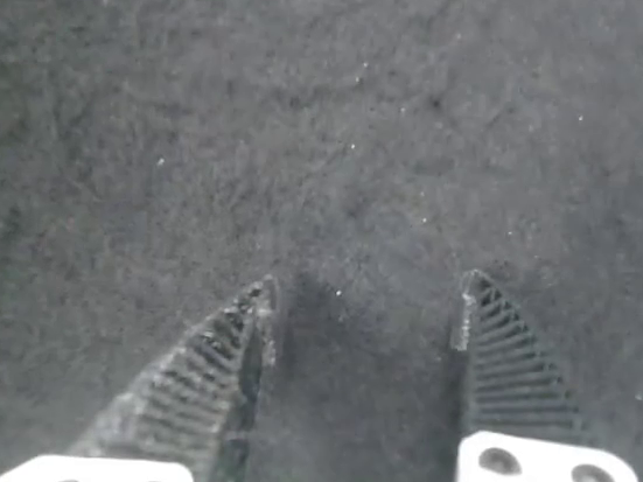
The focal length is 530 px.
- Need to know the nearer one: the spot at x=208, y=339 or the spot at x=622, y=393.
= spot at x=208, y=339
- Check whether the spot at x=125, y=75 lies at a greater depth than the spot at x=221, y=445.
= yep
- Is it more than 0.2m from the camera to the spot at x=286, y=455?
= nope
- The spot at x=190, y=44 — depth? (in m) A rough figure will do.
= 0.13
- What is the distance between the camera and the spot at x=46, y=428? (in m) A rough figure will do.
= 0.13
